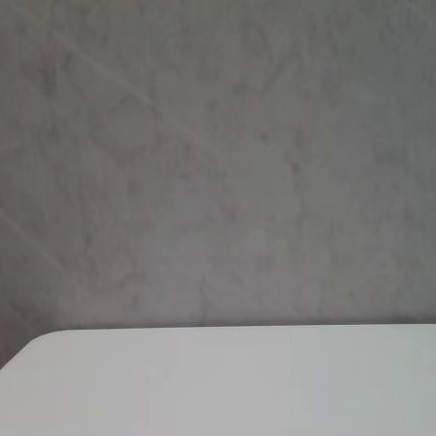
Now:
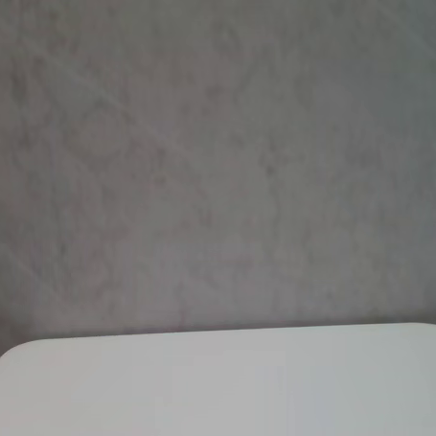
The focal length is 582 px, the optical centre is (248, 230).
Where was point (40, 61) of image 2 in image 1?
[70, 56]
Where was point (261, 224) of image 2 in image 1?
[283, 221]
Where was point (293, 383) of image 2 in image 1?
[313, 381]
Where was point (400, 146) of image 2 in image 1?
[426, 145]
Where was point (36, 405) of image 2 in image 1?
[60, 394]
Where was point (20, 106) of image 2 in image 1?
[49, 100]
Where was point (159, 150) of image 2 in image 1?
[184, 146]
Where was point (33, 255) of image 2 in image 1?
[58, 246]
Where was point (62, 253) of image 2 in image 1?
[87, 245]
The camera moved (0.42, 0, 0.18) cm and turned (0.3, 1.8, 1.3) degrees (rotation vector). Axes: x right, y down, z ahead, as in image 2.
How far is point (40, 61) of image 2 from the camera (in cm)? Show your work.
Match in image 1: (70, 56)
Lens distortion: small
Without the rotation = (70, 56) rotated by (-0.3, -1.8, -1.3) degrees = (46, 62)
Shift in x = 46 - 40 = 6 px, too small to triangulate
Estimated depth ≈ 50.4 cm
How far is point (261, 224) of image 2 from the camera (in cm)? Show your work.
Match in image 1: (283, 221)
Lens distortion: small
Without the rotation = (283, 221) rotated by (-0.3, -1.8, -1.3) degrees = (264, 223)
Shift in x = 264 - 261 = 3 px, too small to triangulate
Estimated depth ≈ 53.8 cm
